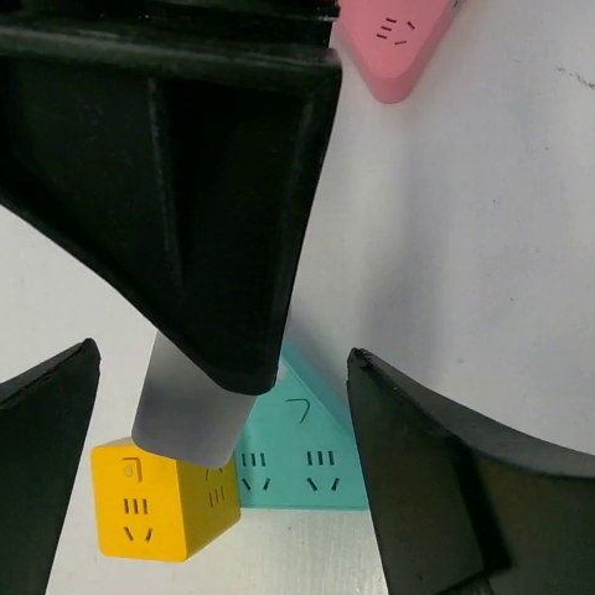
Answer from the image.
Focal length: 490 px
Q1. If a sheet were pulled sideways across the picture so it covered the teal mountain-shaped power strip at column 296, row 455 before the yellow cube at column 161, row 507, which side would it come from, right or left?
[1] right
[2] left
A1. 1

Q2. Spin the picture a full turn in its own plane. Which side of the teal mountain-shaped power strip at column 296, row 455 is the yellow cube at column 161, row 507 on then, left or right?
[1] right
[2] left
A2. 2

